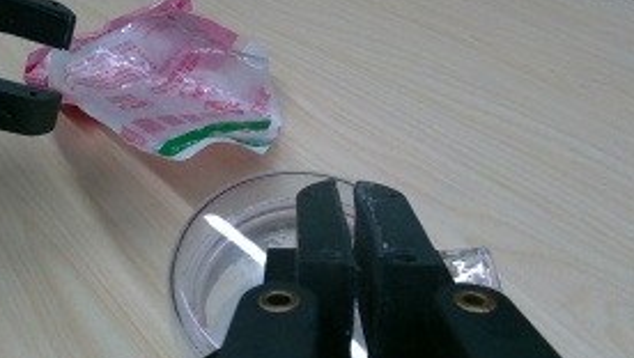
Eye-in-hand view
Would the surface at 304,134 be more than 6 in from the camera in this shot? True or false?
Answer: true
Need depth of the surface at 366,92 from the camera.
Answer: 14.8 in
please estimate depth for the surface at 350,95
Answer: 14.7 in
closer to camera: the surface at 164,115 or the surface at 625,90?
Answer: the surface at 164,115
